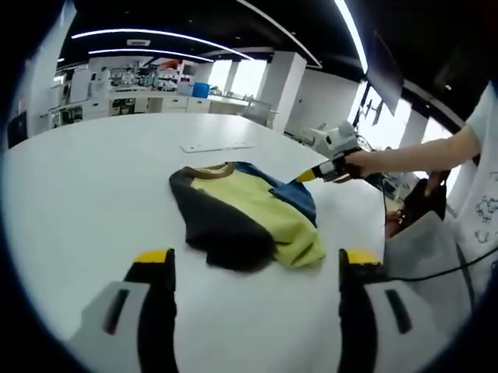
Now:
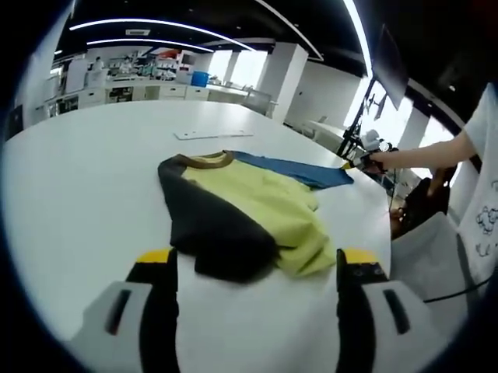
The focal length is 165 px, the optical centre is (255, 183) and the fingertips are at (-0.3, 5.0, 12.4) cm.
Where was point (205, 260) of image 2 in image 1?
[214, 254]
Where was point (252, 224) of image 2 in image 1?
[253, 223]
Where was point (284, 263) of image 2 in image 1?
[280, 256]
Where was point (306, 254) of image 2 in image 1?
[298, 248]
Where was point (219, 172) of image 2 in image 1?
[222, 181]
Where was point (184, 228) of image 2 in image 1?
[195, 229]
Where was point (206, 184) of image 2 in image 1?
[212, 192]
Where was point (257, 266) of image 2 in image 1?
[257, 258]
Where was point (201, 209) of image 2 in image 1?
[210, 213]
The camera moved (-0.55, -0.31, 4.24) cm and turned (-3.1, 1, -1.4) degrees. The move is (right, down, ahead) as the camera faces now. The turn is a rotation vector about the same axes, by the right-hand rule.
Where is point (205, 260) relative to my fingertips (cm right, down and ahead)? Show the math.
Match in image 1: (214, 254)
Lens distortion: too large to triangulate
Depth by eye ≈ 15.7 cm
Right of the camera ≈ -5.4 cm
Down from the camera ≈ 8.4 cm
From the fingertips = (right, down, depth) − fingertips = (-5.4, 8.4, 15.7) − (-0.3, 5.0, 12.4) = (-5.1, 3.4, 3.3) cm
Between the fingers? no
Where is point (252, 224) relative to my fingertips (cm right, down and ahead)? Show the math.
Match in image 1: (253, 223)
Lens distortion: small
With the camera's turn undone = (253, 223) rotated by (3.1, -1, 1.4) degrees = (249, 214)
Shift in y = 214 − 224 = -10 px
Pixels from centre = 214 − 183 = 31 px
Depth = (focal length × move down − pixels from centre × move ahead) / shift = (165 × (-0.31) − 31 × 4.24) / (-10) = (-51.15 − 131.44) / (-10) = -182.59 / (-10) = 18.3 cm
Right of the camera = (x − centre x) × depth / focal length = (252 − 255) × 18.3 / 165 = -0.3 cm
Down from the camera = (y − centre y) × depth / focal length = (224 − 183) × 18.3 / 165 = 4.5 cm
From the fingertips = (right, down, depth) − fingertips = (-0.3, 4.5, 18.3) − (-0.3, 5.0, 12.4) = (0.0, -0.5, 5.9) cm
Between the fingers? no
